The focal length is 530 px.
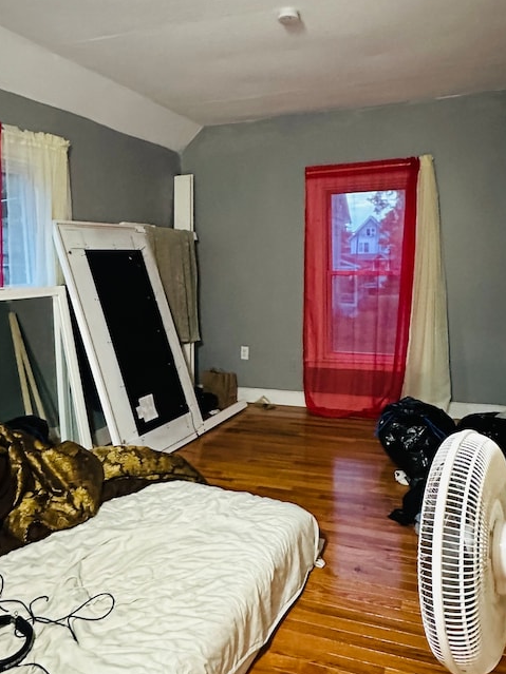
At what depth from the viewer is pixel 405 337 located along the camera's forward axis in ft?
12.5

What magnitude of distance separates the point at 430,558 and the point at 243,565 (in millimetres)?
1008

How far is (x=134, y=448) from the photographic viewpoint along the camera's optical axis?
8.26ft

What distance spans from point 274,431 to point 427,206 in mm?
1936

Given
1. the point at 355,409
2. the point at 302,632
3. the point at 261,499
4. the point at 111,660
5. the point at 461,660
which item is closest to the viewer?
the point at 461,660

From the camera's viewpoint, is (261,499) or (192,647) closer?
(192,647)

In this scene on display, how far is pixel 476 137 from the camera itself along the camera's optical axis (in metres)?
3.54

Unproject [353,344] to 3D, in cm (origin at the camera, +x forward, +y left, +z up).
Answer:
(401, -77, -5)

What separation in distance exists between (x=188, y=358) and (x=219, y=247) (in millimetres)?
965

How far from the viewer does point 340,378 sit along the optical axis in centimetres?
409

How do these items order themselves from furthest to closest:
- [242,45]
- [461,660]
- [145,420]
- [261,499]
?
[145,420] → [242,45] → [261,499] → [461,660]

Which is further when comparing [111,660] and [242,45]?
[242,45]

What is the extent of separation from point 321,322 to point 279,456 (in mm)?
1207

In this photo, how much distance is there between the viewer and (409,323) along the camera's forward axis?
3790mm

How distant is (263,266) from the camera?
4328mm

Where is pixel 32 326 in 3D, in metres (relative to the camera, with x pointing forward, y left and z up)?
(3.04, 1.24, 0.06)

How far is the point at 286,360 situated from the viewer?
4.35 m

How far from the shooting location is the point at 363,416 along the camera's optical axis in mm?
4024

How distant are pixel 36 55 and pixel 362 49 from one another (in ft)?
5.67

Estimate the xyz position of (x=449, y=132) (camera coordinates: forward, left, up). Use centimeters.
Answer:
(361, -139, 145)

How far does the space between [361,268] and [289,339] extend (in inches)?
33.1

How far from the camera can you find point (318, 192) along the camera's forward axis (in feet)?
13.0

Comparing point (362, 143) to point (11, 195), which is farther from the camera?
point (362, 143)
